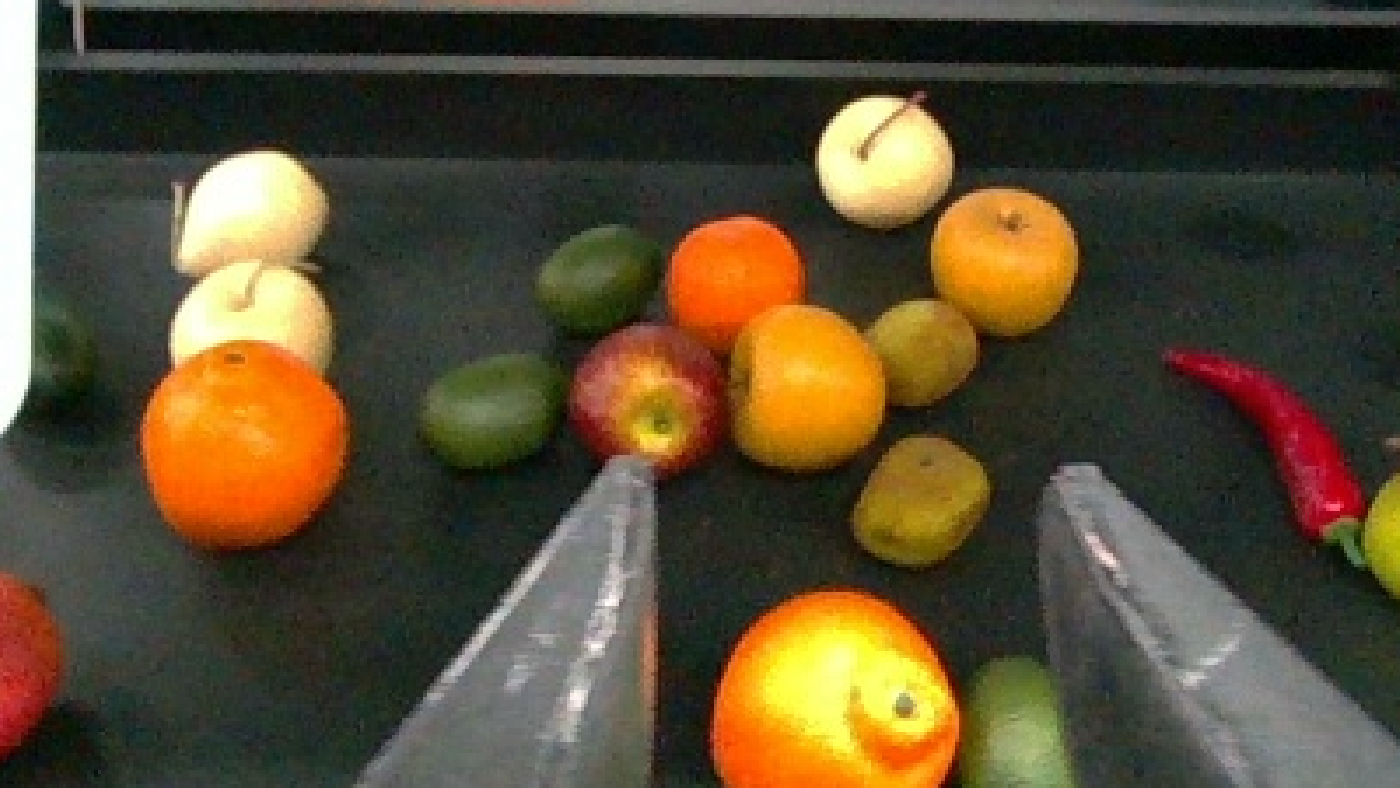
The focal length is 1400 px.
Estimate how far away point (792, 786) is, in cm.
50.3
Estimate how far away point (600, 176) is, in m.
0.984
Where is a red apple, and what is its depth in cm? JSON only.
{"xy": [649, 379], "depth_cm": 69.1}
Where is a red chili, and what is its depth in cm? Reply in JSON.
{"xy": [1310, 464], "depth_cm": 69.4}
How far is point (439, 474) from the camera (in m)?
0.725
